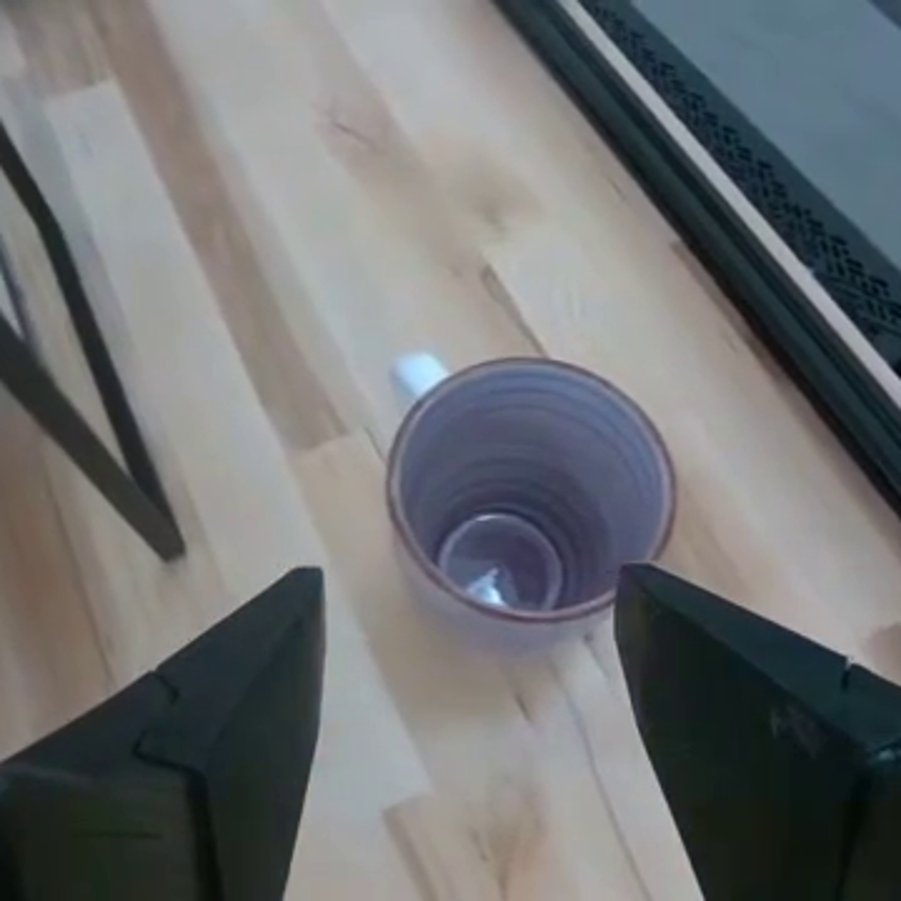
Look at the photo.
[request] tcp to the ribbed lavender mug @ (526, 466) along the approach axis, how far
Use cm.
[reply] 18.5 cm ahead.
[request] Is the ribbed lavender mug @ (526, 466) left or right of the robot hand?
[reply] Right, judging by the image.
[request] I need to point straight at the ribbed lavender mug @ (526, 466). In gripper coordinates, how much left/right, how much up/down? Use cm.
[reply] It's 3.9 cm to the right and 5.3 cm down in the gripper's frame.
